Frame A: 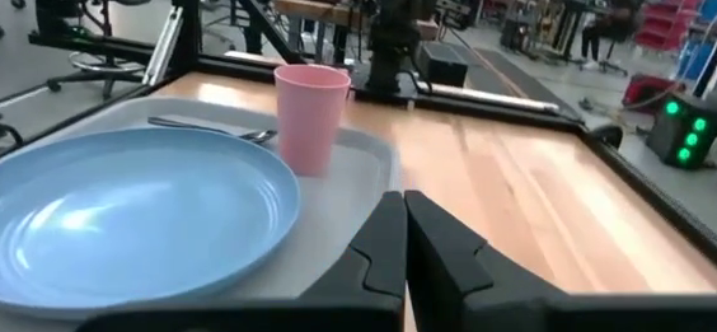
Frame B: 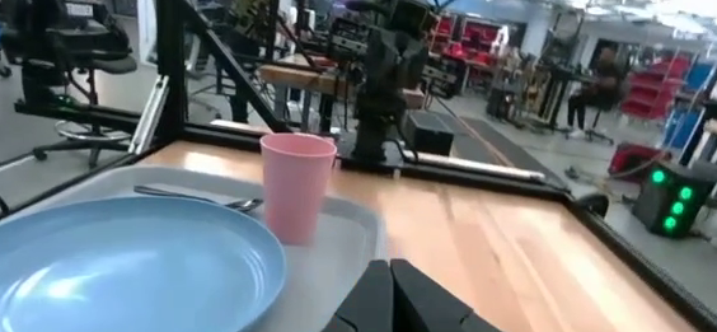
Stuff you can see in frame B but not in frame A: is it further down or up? Up.
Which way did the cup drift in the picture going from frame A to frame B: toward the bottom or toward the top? Toward the bottom.
